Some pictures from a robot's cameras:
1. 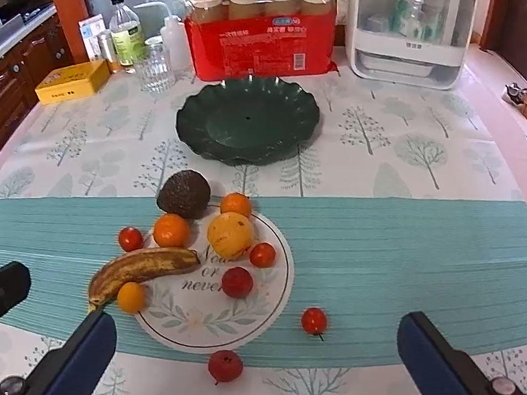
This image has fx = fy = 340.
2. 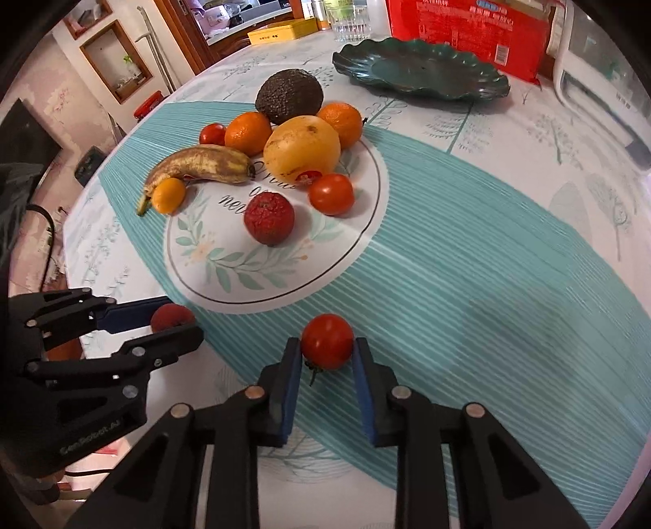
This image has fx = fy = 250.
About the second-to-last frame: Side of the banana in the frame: left.
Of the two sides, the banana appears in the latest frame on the left.
